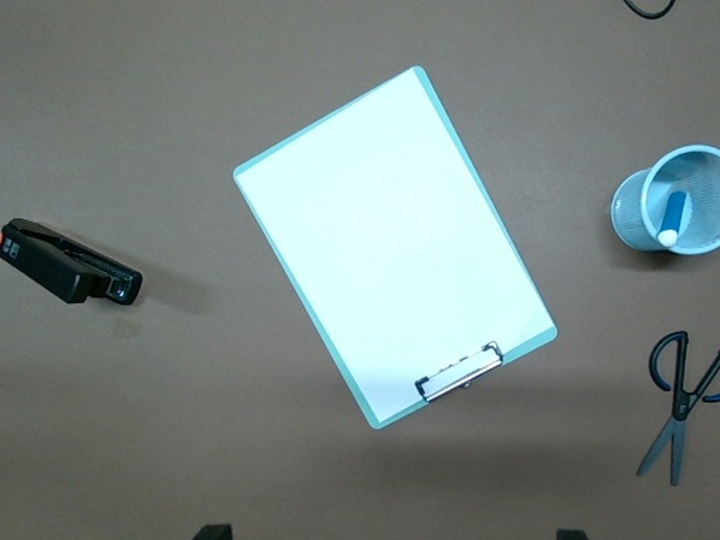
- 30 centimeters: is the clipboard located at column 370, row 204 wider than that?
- nope
